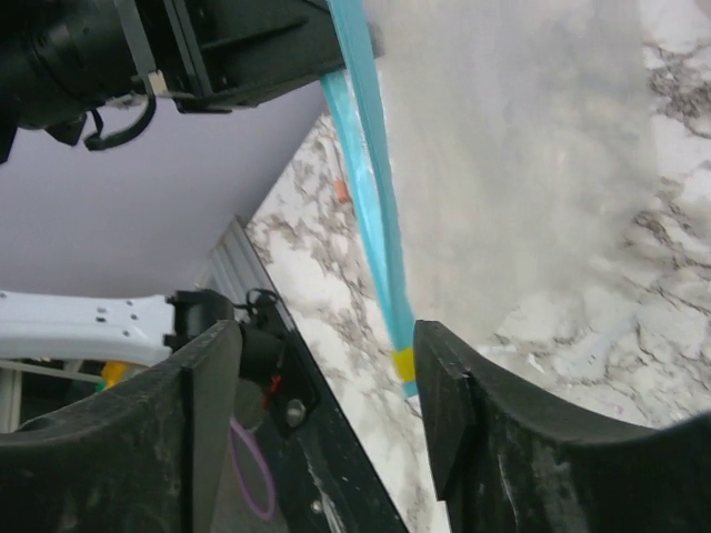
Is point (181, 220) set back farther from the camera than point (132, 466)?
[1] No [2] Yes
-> [2] Yes
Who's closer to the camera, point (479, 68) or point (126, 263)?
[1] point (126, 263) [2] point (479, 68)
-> [2] point (479, 68)
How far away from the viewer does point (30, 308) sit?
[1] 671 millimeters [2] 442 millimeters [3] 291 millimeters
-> [2] 442 millimeters
